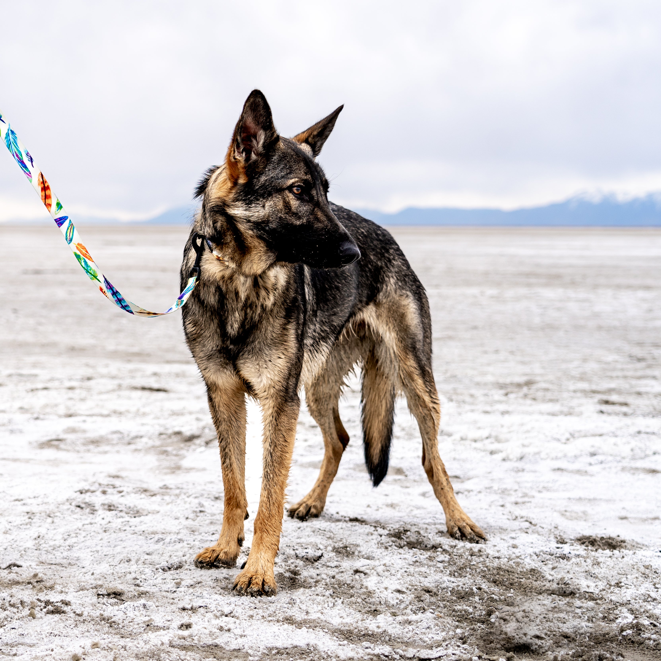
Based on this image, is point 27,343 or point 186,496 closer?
point 186,496

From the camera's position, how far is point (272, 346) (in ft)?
11.4

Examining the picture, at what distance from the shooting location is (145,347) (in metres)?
9.84

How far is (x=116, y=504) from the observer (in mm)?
4207

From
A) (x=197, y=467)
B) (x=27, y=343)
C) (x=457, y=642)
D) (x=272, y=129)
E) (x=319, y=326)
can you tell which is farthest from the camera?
(x=27, y=343)

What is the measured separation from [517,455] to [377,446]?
129 cm

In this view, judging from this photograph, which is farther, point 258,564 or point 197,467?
point 197,467

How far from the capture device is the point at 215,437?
5.73 metres

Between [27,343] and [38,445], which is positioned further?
[27,343]

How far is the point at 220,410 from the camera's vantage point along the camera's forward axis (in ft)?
12.1

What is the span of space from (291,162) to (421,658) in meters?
2.42

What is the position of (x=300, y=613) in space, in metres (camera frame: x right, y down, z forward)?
(-0.14, 1.30, 3.05)

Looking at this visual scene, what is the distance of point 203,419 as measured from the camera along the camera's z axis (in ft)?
20.2

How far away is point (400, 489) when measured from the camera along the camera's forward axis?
4.77 meters

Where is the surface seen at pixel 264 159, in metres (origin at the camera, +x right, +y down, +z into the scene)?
(-0.34, -0.89, 3.45)

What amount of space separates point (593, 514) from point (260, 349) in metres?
2.41

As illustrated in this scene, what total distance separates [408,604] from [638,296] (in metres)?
14.9

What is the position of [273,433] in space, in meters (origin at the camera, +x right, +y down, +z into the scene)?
(-0.30, 0.54, 3.50)

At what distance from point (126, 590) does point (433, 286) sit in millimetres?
15561

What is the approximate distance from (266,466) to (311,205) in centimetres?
140

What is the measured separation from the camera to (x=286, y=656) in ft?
8.86

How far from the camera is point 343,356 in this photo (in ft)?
15.8

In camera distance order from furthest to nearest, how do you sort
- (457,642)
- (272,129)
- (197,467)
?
(197,467) > (272,129) > (457,642)
